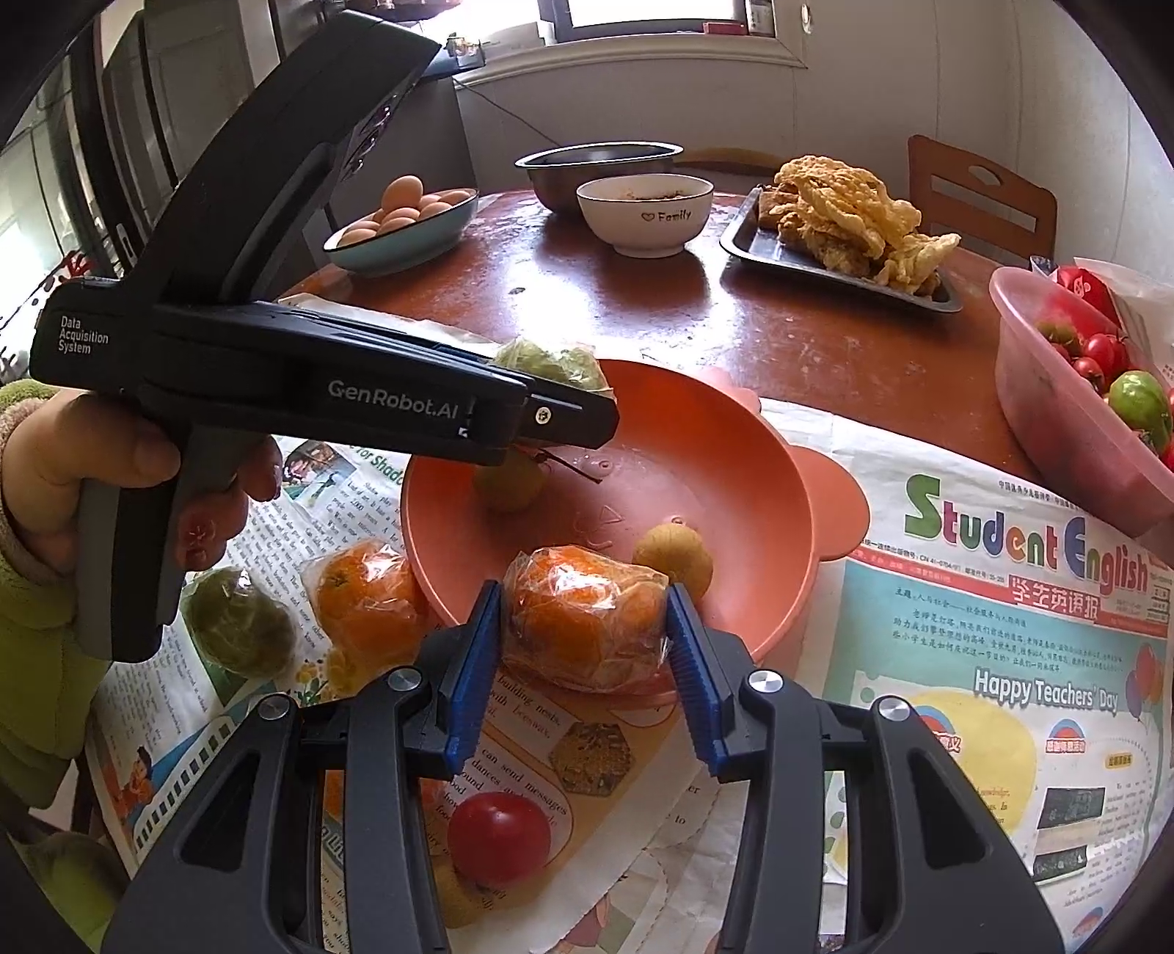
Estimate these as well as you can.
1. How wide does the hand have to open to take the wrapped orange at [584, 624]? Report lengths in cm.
3.9 cm wide.
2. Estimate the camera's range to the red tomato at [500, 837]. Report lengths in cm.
Looks like 8.6 cm.
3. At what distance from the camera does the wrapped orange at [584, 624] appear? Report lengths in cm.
9.7 cm or so.
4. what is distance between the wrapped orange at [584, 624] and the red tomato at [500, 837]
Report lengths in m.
It comes to 0.062 m.
